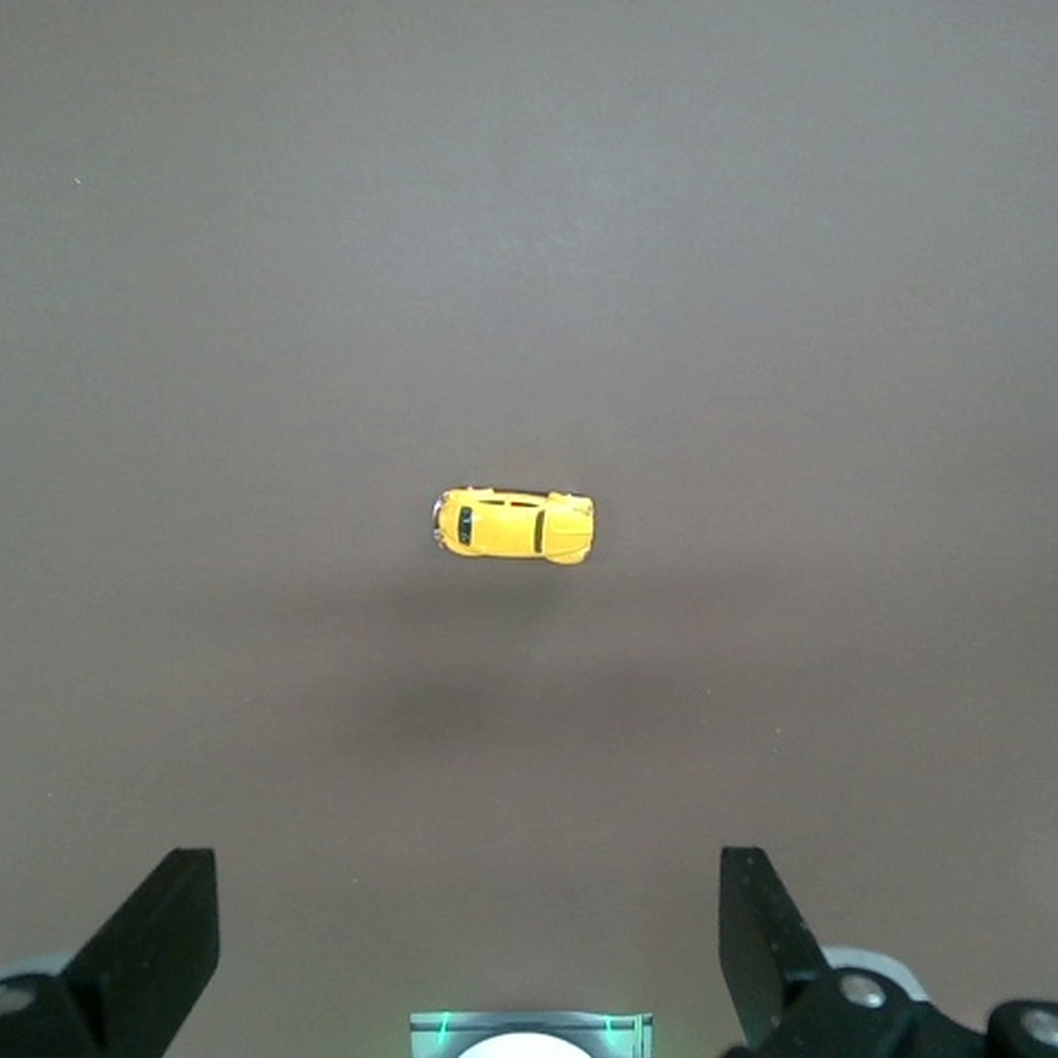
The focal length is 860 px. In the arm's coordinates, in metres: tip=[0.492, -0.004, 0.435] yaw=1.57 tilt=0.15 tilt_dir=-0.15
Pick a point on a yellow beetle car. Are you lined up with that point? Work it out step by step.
Yellow beetle car: pixel (481, 523)
Going straight down, the gripper lands at: (523, 481)
Offset right in the picture ≈ -0.028 m
Offset up in the picture ≈ -0.022 m
Picture right, in the arm's axes = (cos(yaw), sin(yaw)) = (cos(1.57), sin(1.57)) = (0.001, 1.000)
Picture up, in the arm's axes = (-sin(yaw), cos(yaw)) = (-1.000, 0.001)
Move = offset right × picture right + offset up × picture up = -0.028 × (0.001, 1.000) + (-0.022) × (-1.000, 0.001) = (0.022, -0.028) m
New position = tip + move = (0.492, -0.004) + (0.022, -0.028) = (0.514, -0.032) m
Distance to move = √(0.022² + (-0.028)²) = 0.036 m
Lined up (within 0.02 m)? 0.036 ≥ 0.02, so no
